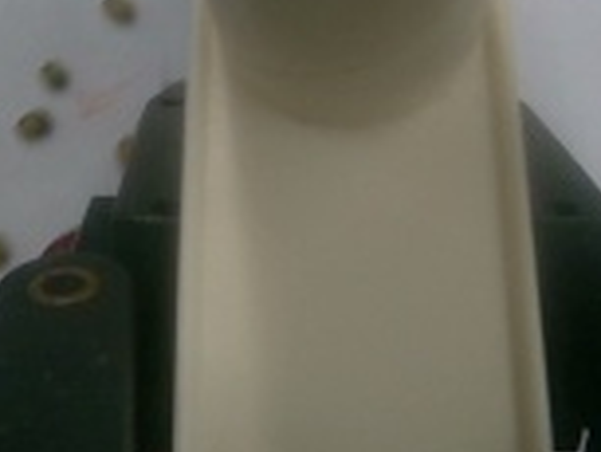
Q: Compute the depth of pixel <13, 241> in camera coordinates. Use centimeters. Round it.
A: Depth: 13cm.
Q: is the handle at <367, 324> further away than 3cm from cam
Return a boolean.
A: True
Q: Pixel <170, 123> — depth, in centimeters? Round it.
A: Approximately 10cm.
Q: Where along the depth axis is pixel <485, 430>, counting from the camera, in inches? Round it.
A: 3in or so.
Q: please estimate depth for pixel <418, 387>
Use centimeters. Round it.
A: Looks like 7cm.
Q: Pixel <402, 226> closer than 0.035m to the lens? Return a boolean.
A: False
